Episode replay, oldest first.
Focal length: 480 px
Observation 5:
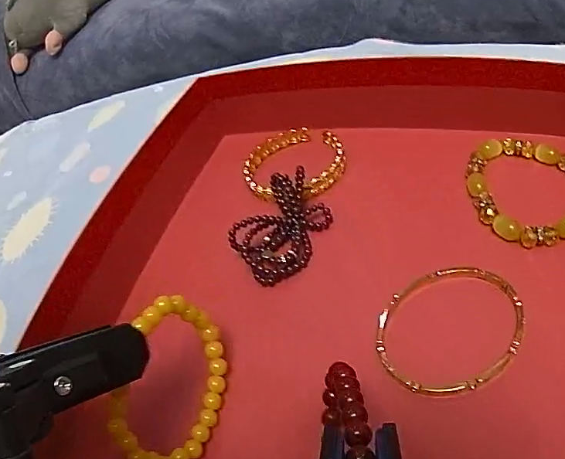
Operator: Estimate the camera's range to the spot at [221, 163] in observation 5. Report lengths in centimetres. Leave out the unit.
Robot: 30
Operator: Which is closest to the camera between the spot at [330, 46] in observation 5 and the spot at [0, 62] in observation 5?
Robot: spot at [330, 46] in observation 5
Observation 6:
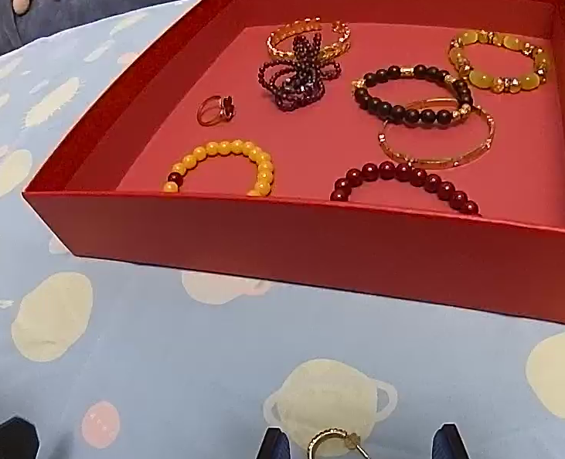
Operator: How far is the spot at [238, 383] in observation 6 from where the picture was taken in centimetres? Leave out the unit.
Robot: 17
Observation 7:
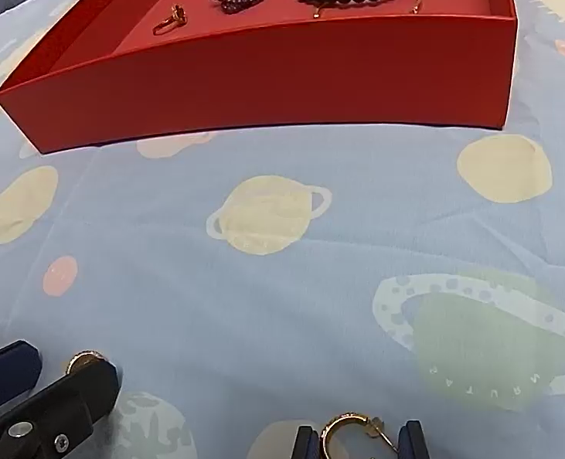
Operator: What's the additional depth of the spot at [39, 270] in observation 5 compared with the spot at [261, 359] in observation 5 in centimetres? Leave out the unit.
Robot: 11
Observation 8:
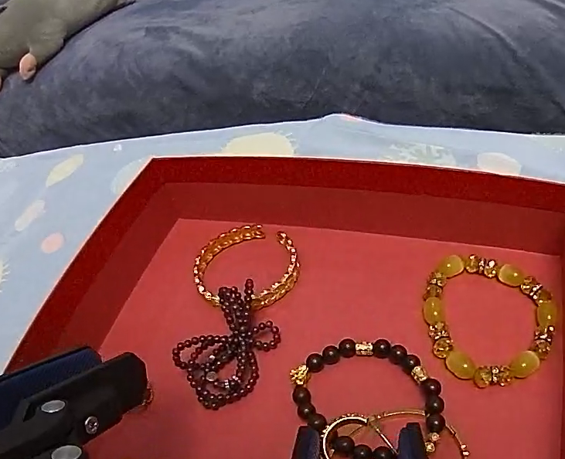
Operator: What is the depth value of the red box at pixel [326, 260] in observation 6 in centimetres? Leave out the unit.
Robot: 17
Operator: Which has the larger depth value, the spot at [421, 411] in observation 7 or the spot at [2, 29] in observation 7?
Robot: spot at [2, 29] in observation 7
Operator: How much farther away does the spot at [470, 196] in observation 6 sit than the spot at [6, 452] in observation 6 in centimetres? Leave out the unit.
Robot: 7
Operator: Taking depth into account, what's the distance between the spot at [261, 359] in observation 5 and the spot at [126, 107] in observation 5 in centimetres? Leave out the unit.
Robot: 33
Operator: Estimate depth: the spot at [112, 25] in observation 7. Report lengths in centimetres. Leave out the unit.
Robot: 29
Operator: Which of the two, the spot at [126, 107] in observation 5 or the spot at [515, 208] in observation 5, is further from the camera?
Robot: spot at [126, 107] in observation 5
